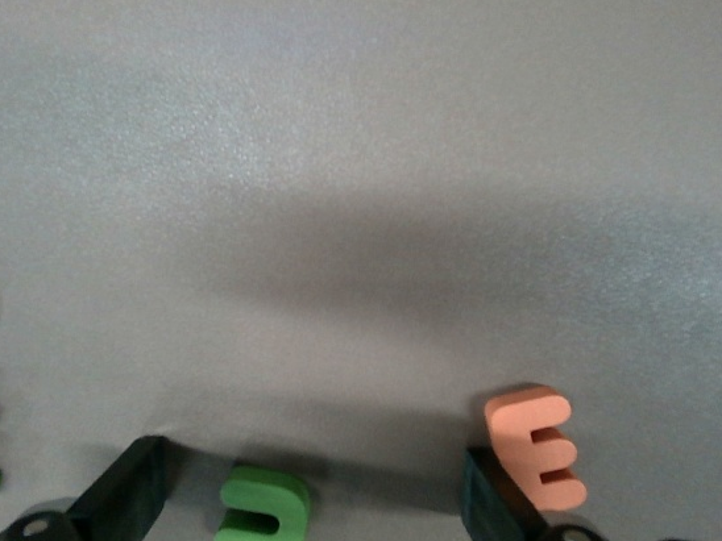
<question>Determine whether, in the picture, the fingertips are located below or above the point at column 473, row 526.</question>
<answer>above</answer>
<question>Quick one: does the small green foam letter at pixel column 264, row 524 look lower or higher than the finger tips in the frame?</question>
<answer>lower</answer>
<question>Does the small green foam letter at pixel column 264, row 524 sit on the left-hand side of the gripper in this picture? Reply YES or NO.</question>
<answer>YES</answer>
